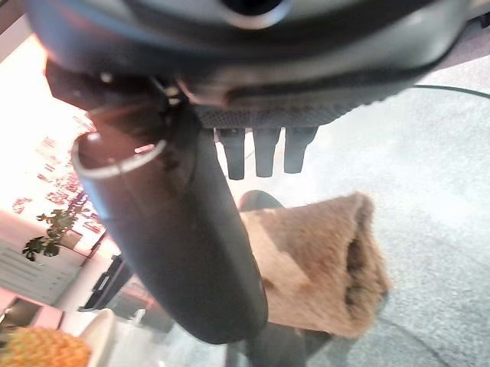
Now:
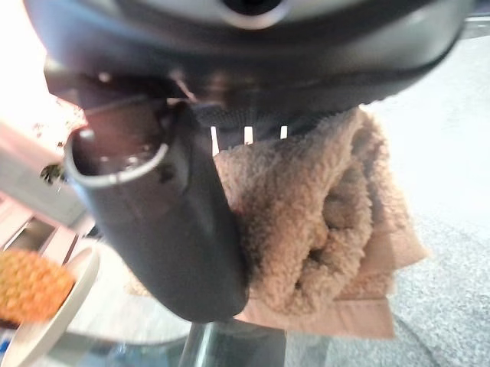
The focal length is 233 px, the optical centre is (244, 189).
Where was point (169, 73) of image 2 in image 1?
on the gripper
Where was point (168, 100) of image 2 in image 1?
on the gripper
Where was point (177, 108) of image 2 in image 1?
on the gripper
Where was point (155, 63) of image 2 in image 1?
on the gripper
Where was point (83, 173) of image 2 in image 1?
on the gripper
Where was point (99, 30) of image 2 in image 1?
on the gripper
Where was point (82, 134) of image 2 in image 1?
on the gripper
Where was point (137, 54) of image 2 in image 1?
on the gripper
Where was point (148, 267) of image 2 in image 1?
on the gripper
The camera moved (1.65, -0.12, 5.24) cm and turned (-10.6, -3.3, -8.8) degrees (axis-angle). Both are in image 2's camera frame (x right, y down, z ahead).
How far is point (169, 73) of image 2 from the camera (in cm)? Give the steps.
In image 1: it moves with the camera, so can't triangulate
Depth: about 5.0 cm
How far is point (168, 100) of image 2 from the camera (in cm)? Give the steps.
In image 1: it moves with the camera, so can't triangulate
Depth: about 5.5 cm
